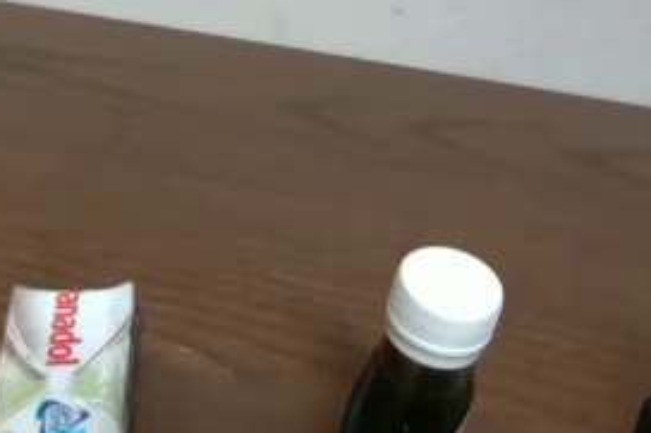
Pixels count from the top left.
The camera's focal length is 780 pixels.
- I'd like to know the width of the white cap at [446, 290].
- 2.8cm
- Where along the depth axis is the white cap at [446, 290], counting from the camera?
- 21.3cm
